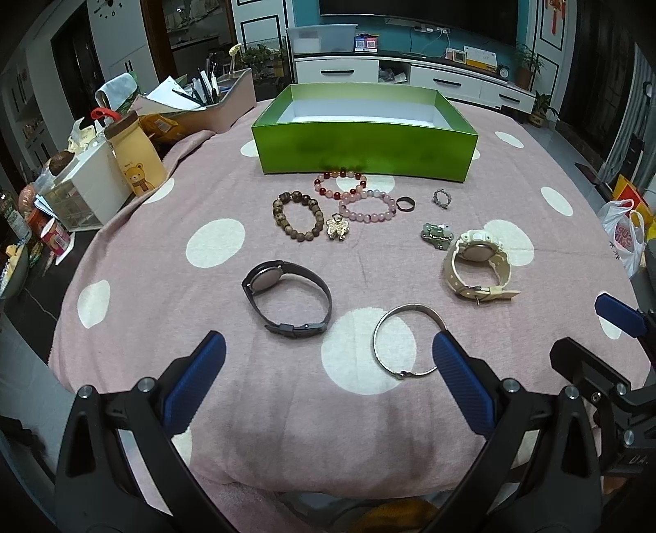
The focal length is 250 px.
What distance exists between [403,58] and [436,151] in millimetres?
1727

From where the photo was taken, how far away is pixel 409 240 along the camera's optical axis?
9.46 inches

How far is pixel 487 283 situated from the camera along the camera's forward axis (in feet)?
0.670

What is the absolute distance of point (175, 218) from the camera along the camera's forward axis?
11.16 inches

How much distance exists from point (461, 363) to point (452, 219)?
21.3 cm

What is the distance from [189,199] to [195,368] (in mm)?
297

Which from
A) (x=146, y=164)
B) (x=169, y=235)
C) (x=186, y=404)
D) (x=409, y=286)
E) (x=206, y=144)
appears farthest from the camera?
(x=206, y=144)

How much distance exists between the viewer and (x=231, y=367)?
0.174 metres

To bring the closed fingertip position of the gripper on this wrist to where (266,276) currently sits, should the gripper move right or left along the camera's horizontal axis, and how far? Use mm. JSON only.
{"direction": "left", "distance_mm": 50}

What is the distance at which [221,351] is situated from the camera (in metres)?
0.102

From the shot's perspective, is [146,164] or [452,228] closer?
[452,228]

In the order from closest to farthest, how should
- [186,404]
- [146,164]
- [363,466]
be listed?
[186,404] → [363,466] → [146,164]

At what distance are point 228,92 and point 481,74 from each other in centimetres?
195.8

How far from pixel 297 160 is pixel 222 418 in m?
0.291

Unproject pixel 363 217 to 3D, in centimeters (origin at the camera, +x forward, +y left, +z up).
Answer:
(25.6, -3.6, 4.4)

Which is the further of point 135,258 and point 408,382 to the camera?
point 135,258

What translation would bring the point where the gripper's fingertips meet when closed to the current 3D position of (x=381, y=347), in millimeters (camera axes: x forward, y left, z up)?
(49, -41, -31)

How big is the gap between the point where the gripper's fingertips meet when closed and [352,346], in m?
0.063

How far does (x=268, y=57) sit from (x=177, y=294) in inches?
79.49

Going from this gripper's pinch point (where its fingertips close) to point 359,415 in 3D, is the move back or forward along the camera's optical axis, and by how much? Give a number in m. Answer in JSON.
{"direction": "forward", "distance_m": 0.020}

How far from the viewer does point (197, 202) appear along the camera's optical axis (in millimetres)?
299

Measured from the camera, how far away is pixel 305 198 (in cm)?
27.3

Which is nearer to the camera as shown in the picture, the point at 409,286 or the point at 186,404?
the point at 186,404

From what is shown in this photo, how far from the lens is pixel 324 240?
0.246 metres

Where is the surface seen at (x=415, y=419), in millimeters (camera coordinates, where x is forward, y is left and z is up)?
(144, -62, -113)

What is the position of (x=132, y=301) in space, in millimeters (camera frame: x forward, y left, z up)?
(211, 214, -46)

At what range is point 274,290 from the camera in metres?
0.215
